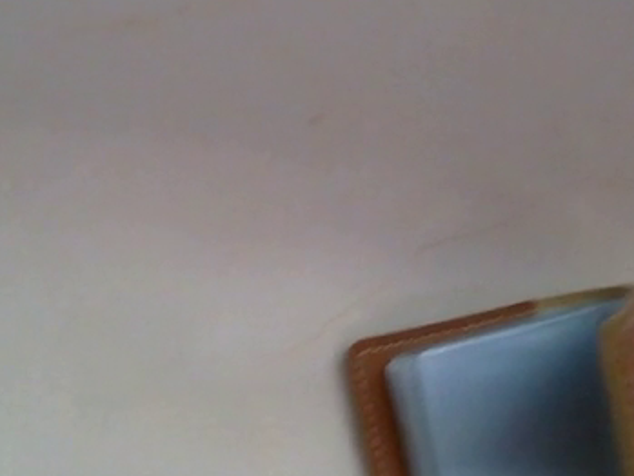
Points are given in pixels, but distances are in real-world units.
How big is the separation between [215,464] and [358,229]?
0.071 m

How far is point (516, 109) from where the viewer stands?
20.8 centimetres

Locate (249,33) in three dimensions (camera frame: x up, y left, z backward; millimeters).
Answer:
(53, 17, -191)

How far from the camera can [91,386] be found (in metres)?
0.169

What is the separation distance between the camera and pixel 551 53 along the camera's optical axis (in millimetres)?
213

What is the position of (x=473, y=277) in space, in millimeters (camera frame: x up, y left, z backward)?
(-11, -43, -197)

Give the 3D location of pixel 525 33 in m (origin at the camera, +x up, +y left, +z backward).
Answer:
(0.059, -0.061, -0.212)

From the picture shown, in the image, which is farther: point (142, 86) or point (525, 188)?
point (525, 188)

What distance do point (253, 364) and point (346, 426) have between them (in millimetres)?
29

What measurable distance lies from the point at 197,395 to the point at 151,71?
8.1cm

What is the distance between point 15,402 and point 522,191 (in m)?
0.145

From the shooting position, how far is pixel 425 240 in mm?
196

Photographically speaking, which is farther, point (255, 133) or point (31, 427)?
point (255, 133)

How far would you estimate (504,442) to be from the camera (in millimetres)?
182

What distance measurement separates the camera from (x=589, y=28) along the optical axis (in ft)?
0.713

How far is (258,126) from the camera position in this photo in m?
0.188

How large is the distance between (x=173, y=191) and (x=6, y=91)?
4.5 cm

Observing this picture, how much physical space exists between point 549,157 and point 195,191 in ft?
0.335

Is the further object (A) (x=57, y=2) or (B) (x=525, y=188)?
(B) (x=525, y=188)

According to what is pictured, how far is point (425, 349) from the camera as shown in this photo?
18.4 centimetres

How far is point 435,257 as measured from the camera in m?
0.195
